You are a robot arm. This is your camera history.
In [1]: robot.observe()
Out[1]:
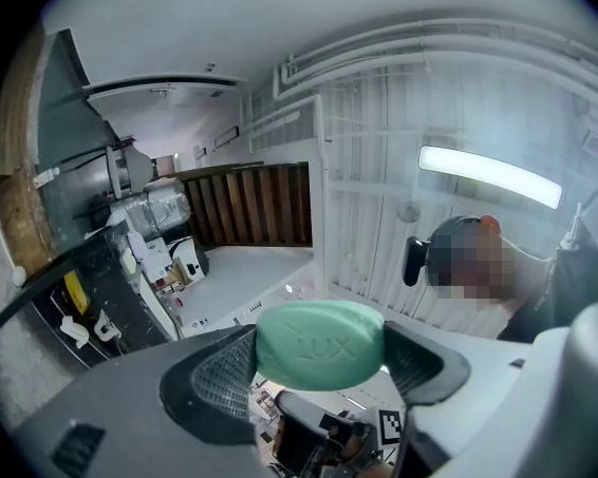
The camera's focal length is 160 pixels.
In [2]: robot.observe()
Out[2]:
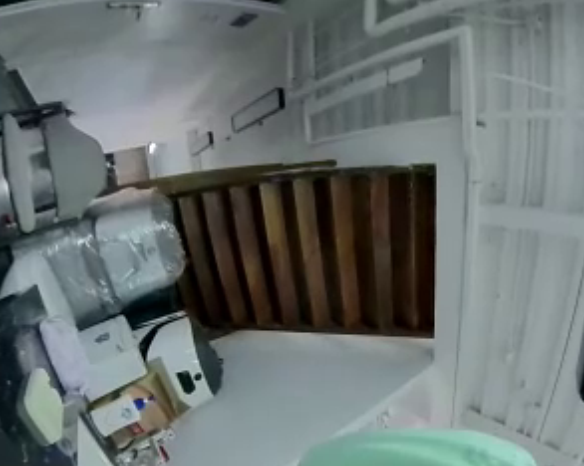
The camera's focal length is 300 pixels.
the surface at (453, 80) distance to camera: 1557 mm
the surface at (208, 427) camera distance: 1656 mm
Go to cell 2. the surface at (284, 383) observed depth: 1969 mm
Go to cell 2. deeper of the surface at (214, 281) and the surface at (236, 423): The surface at (214, 281)
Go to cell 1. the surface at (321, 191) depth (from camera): 1892 mm
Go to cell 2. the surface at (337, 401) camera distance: 1689 mm
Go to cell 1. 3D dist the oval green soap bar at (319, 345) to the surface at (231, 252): 2969 mm
